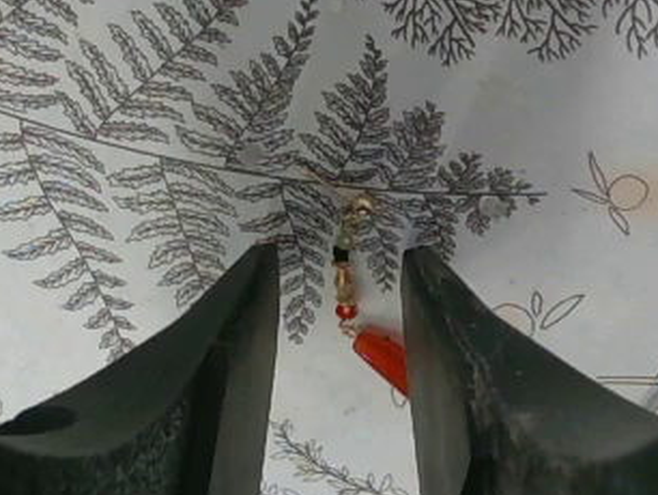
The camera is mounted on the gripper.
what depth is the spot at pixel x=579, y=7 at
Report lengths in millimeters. 126 millimeters.
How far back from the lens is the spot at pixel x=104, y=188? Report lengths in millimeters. 150 millimeters.
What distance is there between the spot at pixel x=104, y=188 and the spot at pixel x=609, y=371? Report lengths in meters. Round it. 0.10 meters.
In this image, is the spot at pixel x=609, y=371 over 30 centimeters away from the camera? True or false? False.
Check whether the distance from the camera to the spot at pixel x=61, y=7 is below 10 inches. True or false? True.
